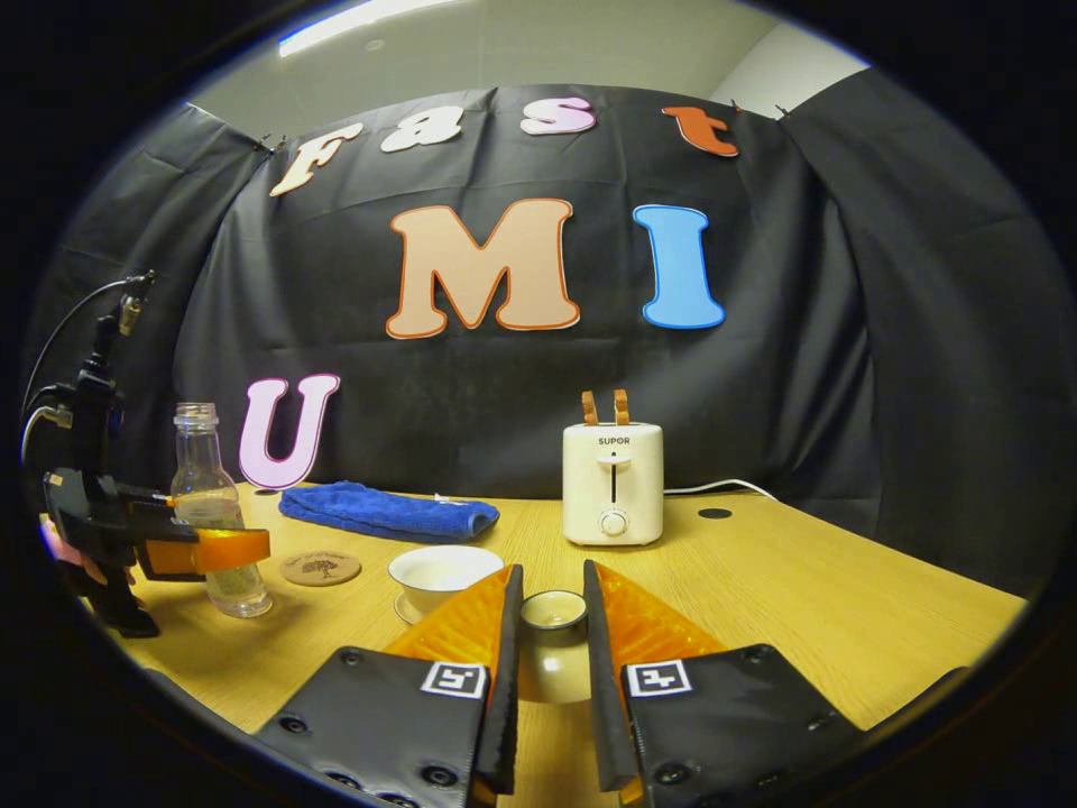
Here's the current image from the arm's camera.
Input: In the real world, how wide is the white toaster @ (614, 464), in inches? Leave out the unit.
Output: 5.2
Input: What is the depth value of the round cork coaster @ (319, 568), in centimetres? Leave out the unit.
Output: 30.2
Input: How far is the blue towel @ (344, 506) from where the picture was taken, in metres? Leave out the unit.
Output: 0.484
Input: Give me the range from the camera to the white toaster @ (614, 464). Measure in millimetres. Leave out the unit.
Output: 435
